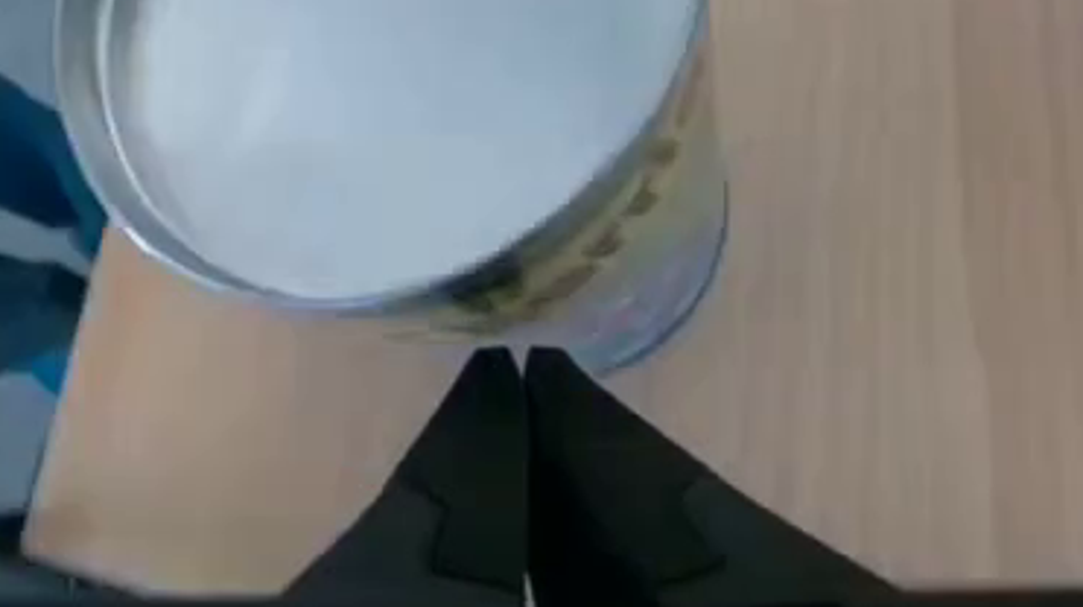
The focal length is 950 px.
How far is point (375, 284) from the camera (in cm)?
9.7
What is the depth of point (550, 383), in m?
0.09
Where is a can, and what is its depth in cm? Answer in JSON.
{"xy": [588, 284], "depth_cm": 11.9}
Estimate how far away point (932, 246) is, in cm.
15.5
